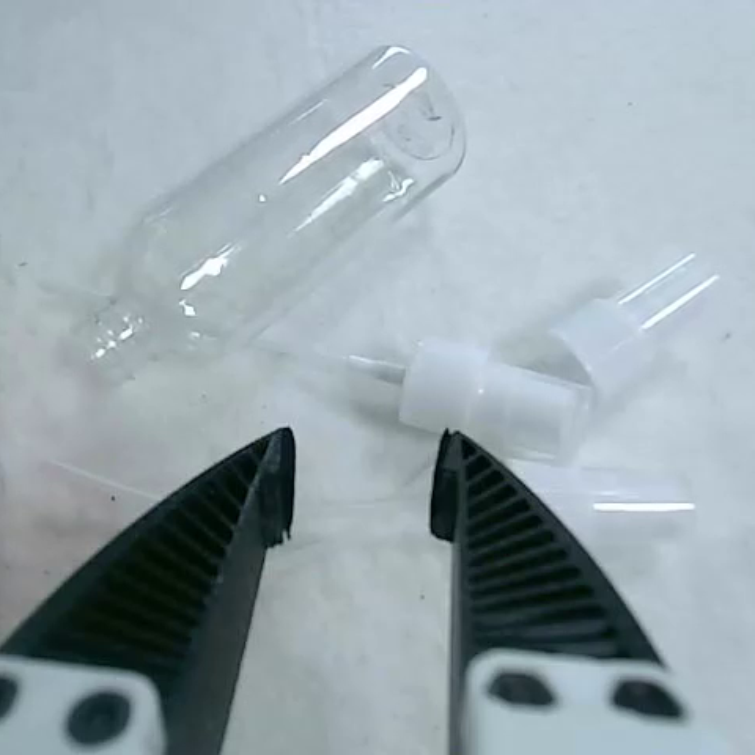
the bottle at <227, 252> tip-to-tip length - 5.6 inches
the bottle at <227, 252> z-depth - 8.3 inches
